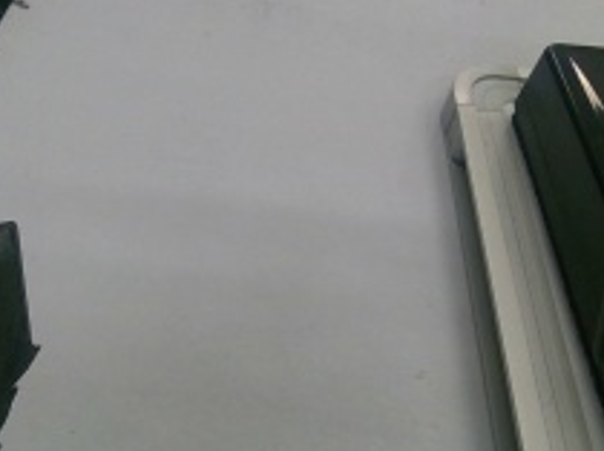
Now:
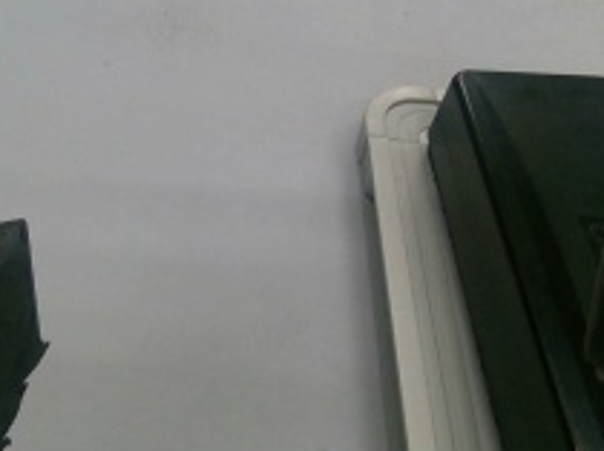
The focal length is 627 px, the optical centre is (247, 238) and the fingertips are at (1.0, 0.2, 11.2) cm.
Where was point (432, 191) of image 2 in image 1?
[518, 154]
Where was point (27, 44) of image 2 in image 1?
[133, 15]
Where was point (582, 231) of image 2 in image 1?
out of view
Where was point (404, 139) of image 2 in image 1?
[489, 109]
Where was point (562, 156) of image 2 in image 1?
out of view
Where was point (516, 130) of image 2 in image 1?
out of view
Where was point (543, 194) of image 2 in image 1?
out of view
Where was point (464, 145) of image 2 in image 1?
[557, 108]
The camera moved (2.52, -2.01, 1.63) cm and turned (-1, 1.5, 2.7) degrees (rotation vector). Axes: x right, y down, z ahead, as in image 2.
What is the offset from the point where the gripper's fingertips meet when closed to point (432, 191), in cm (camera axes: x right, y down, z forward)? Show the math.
Match in image 1: (518, 154)
Lens distortion: small
Corrected for the turn = (518, 154) rotated by (1, -1.5, -2.7) degrees = (495, 132)
Shift in x = 495 - 432 = 63 px
Pixels from centre = 495 - 247 = 248 px
Depth = (focal length × move right - pixels from centre × move ahead) / shift = (627 × 2.52 - 248 × 1.63) / 63 = (1580.04 - 404.24) / 63 = 1175.8 / 63 = 18.7 cm
Right of the camera = (x - centre x) × depth / focal length = (432 - 247) × 18.7 / 627 = 5.5 cm
Down from the camera = (y - centre y) × depth / focal length = (191 - 238) × 18.7 / 627 = -1.4 cm
From the fingertips = (right, down, depth) - fingertips = (5.5, -1.4, 18.7) - (1.0, 0.2, 11.2) = (4.5, -1.6, 7.5) cm
Between the fingers? no
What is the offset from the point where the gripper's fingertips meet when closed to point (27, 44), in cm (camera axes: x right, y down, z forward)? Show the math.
Match in image 1: (133, 15)
Lens distortion: small
Corrected for the turn = (133, 15) rotated by (1, -1.5, -2.7) degrees = (104, 7)
Shift in x = 104 - 27 = 77 px
Pixels from centre = 104 - 247 = -143 px
Depth = (focal length × move right - pixels from centre × move ahead) / shift = (627 × 2.52 - (-143) × 1.63) / 77 = (1580.04 - (-233.09)) / 77 = 1813.13 / 77 = 23.5 cm
Right of the camera = (x - centre x) × depth / focal length = (27 - 247) × 23.5 / 627 = -8.2 cm
Down from the camera = (y - centre y) × depth / focal length = (44 - 238) × 23.5 / 627 = -7.3 cm
From the fingertips = (right, down, depth) - fingertips = (-8.2, -7.3, 23.5) - (1.0, 0.2, 11.2) = (-9.2, -7.5, 12.3) cm
Between the fingers? no
